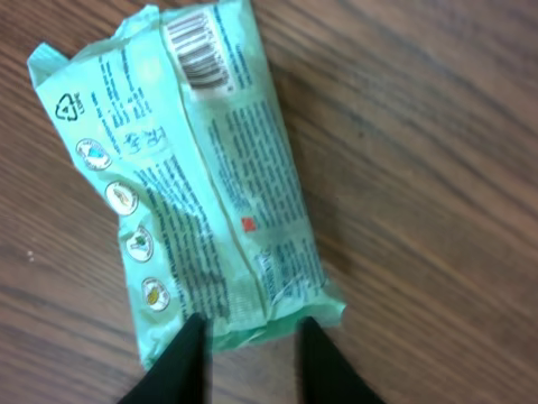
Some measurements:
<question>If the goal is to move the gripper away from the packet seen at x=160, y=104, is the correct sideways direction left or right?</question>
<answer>right</answer>
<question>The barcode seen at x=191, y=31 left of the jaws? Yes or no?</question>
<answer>yes</answer>
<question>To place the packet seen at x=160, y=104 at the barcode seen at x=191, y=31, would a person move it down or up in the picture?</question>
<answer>up</answer>
